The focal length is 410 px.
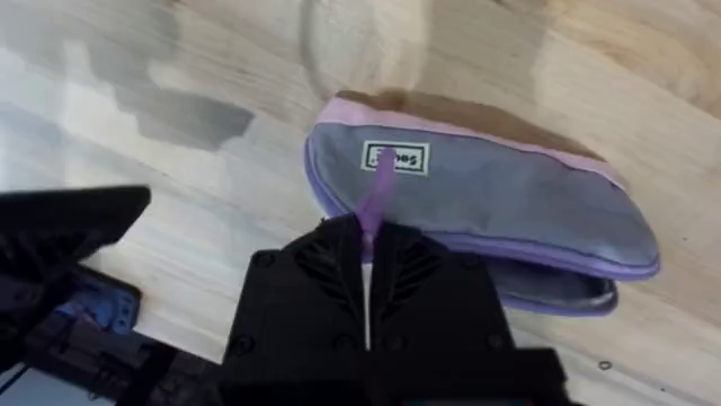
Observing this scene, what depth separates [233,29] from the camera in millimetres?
278

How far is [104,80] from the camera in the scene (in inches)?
12.20

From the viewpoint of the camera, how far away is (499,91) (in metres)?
0.28

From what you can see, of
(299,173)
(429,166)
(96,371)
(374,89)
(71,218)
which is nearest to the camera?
(71,218)

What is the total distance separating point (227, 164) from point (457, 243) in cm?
20.5

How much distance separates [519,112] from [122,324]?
0.45 metres

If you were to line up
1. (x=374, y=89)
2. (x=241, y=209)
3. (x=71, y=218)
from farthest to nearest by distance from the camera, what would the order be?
(x=241, y=209)
(x=374, y=89)
(x=71, y=218)

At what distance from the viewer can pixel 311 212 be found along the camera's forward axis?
0.35 meters

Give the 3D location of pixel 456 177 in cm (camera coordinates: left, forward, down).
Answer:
(-5.2, 23.4, -1.1)

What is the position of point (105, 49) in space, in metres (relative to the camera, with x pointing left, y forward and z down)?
(0.188, 0.297, -0.107)

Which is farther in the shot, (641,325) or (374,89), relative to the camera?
(641,325)

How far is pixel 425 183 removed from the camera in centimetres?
23.2

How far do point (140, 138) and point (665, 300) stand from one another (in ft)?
1.50

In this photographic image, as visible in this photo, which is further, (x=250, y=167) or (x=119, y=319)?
(x=119, y=319)

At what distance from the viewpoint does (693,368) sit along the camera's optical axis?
0.38 meters

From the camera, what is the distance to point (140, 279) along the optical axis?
0.42m

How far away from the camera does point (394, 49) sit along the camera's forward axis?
0.27m

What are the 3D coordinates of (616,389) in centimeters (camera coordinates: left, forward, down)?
(-25.1, 41.1, 19.3)

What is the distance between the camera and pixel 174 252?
1.289ft

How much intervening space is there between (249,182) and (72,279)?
23.6 centimetres

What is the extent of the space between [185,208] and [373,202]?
226 mm

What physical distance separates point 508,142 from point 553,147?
0.05 m

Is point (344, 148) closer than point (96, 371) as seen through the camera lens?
Yes
